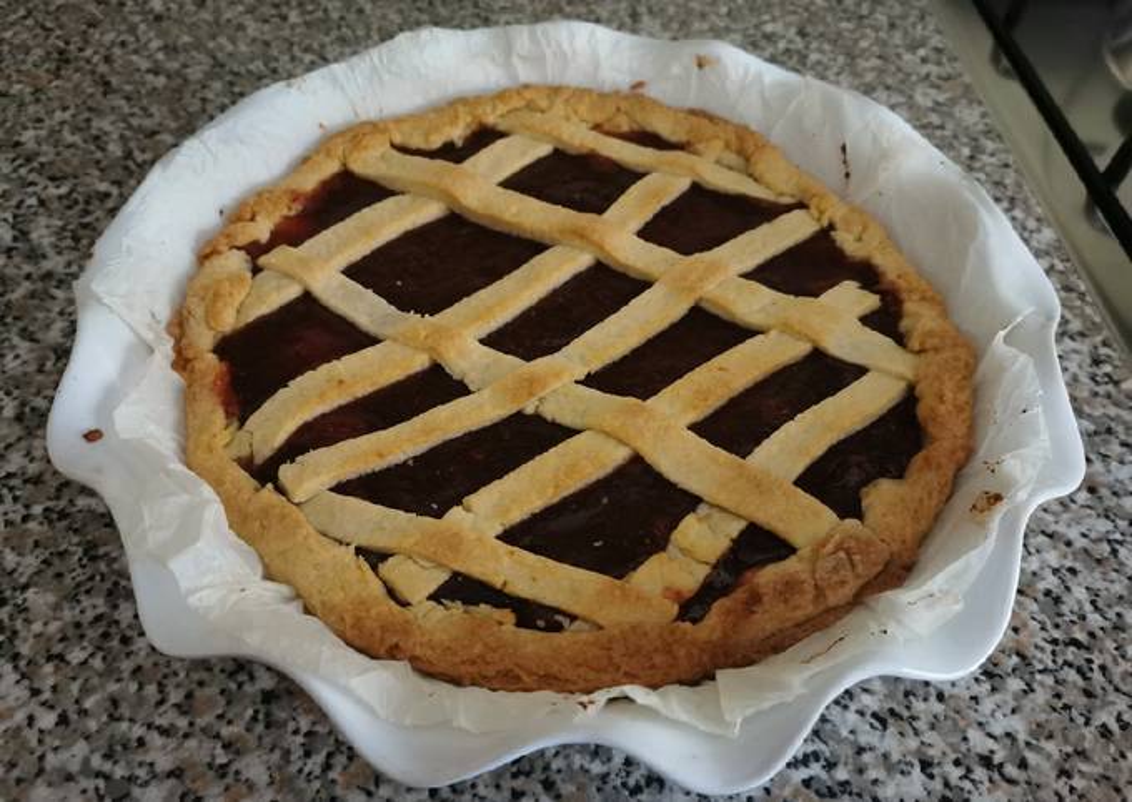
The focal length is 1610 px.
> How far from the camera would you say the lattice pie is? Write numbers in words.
twenty inches
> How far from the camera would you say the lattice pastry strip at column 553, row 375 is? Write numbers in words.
twenty inches
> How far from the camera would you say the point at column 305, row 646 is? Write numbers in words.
seventeen inches
